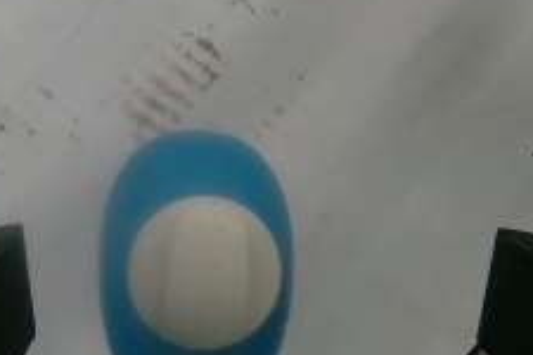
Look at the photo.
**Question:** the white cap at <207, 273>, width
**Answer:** 32 millimeters

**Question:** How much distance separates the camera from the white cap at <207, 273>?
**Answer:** 102 millimeters

